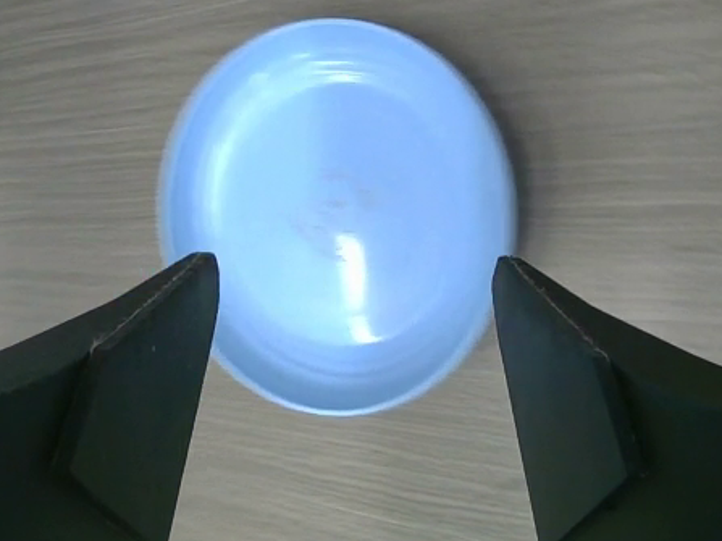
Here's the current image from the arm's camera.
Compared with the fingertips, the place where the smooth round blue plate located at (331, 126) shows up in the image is higher.
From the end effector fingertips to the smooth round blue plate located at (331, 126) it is 0.19 meters.
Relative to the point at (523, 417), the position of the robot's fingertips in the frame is higher.
